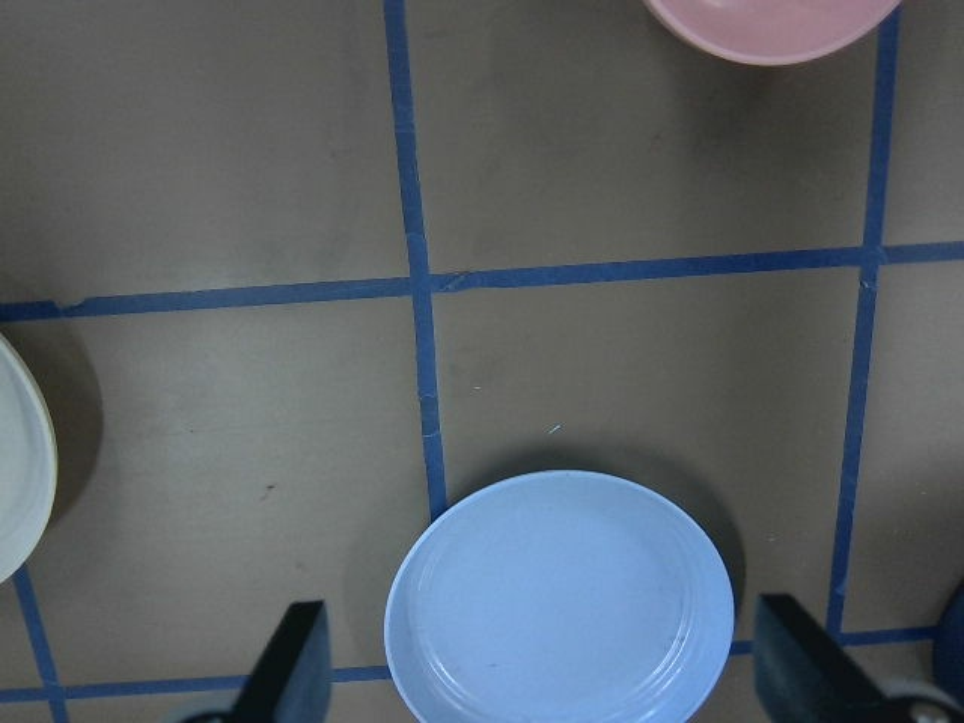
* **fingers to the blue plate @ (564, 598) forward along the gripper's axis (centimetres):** 24.6
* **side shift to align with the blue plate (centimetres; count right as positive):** 3.4
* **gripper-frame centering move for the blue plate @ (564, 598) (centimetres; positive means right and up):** [3.4, -11.1]
